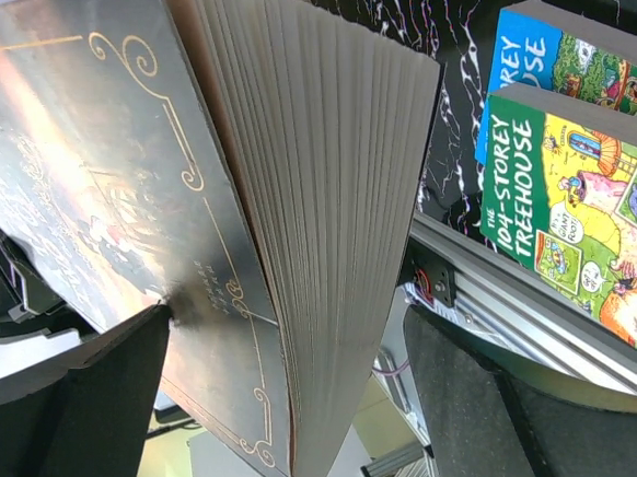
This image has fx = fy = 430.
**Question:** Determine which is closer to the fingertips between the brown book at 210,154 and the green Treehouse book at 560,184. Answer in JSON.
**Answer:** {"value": "brown book"}

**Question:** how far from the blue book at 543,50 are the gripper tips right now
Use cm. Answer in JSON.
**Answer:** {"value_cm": 25.8}

